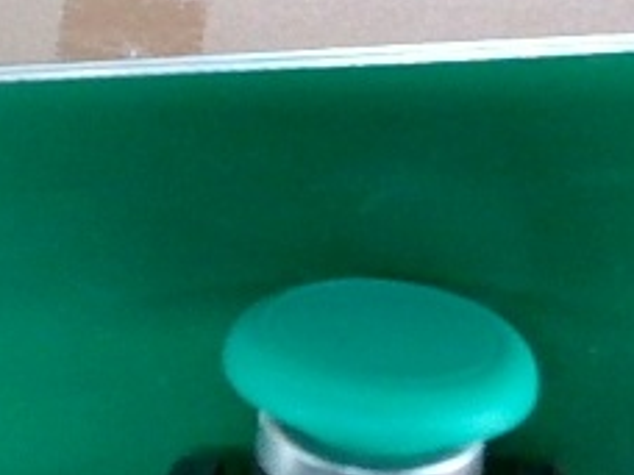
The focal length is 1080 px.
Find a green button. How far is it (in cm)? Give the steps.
Location: (385, 368)
Endpoints: (226, 369), (535, 369)
Span in pixels = 535 - 226 = 309 px
Real span ≈ 3.9 cm
Depth = focal length · real span / span in pixels = 1080 · 3.9 / 309 = 13.6 cm
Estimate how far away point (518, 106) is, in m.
0.145
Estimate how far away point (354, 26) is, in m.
0.216
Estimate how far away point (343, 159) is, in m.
0.148
